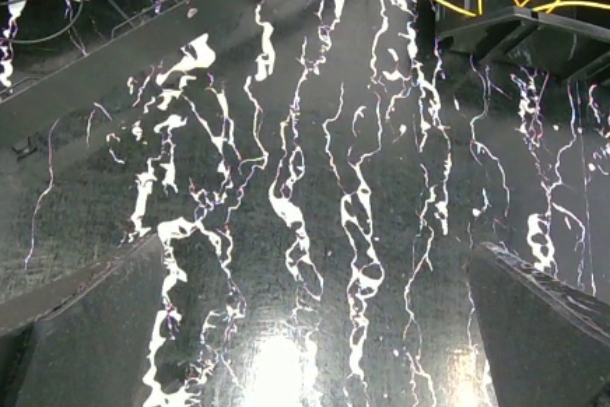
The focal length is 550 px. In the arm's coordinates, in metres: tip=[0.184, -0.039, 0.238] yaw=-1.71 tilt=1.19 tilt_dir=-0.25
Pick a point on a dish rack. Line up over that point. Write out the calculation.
Dish rack: at (6, 60)
Going straight down, the gripper lands at: (220, 316)
Offset right in the image ≈ -0.156 m
Offset up in the image ≈ 0.163 m
Image right, in the arm's axes = (cos(yaw), sin(yaw)) = (cos(-1.71), sin(-1.71)) = (-0.139, -0.990)
Image up, in the arm's axes = (-sin(yaw), cos(yaw)) = (0.990, -0.139)
Move = offset right × image right + offset up × image up = -0.156 × (-0.139, -0.990) + 0.163 × (0.990, -0.139) = (0.183, 0.132) m
Target = tip + move = (0.184, -0.039) + (0.183, 0.132) = (0.367, 0.093) m
Distance to move = √(0.183² + 0.132²) = 0.226 m
Lined up to begin with (within 0.02 m)? 0.226 ≥ 0.02, so no
